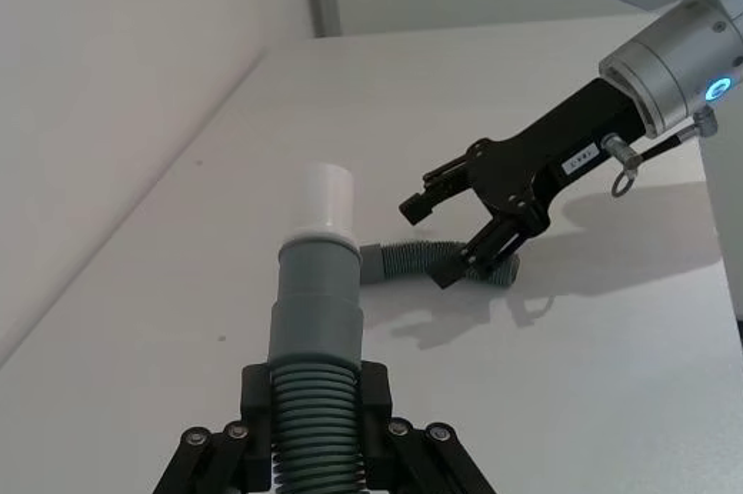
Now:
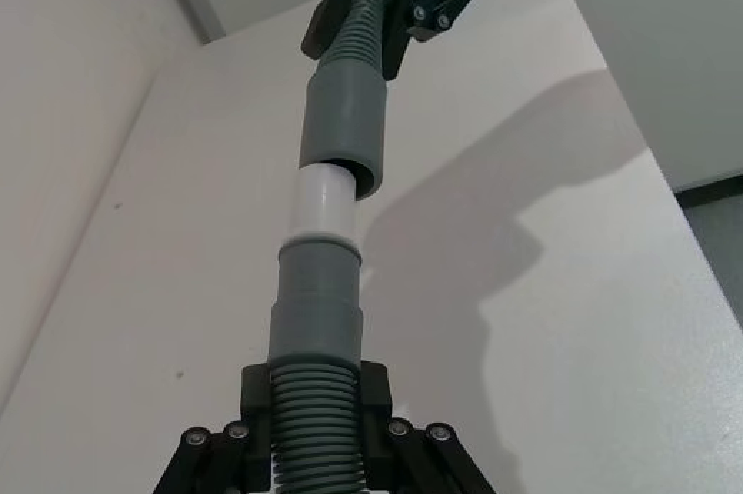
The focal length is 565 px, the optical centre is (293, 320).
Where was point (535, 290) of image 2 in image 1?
[578, 368]
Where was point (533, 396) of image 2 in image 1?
[551, 464]
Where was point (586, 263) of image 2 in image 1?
[634, 358]
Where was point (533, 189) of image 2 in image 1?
[602, 274]
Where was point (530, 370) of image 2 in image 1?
[555, 439]
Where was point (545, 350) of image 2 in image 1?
[573, 425]
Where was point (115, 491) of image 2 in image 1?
[134, 428]
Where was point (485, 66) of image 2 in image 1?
hidden
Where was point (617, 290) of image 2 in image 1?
[657, 392]
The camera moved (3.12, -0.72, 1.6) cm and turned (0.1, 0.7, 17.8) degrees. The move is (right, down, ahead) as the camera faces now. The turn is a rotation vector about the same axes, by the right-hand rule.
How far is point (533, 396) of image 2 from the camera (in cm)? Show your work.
Same point in image 1: (551, 464)
Lens distortion: small
Without the rotation = (551, 464) rotated by (-0.1, -0.7, -17.8) degrees = (574, 380)
Disparity in x = 574 − 533 = 41 px
Pixels from centre = 574 − 293 = 281 px
Depth = (focal length × move right − pixels from centre × move ahead) / disparity = (565 × 3.12 − 281 × 1.6) / 41 = (1762.8 − 449.6) / 41 = 1313.2 / 41 = 32.0 cm
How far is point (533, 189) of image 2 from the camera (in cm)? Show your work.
Same point in image 1: (602, 274)
Lens distortion: small
Without the rotation = (602, 274) rotated by (-0.1, -0.7, -17.8) degrees = (565, 185)
Disparity in x = 565 − 533 = 32 px
Pixels from centre = 565 − 293 = 272 px
Depth = (focal length × move right − pixels from centre × move ahead) / disparity = (565 × 3.12 − 272 × 1.6) / 32 = (1762.8 − 435.2) / 32 = 1327.6 / 32 = 41.5 cm
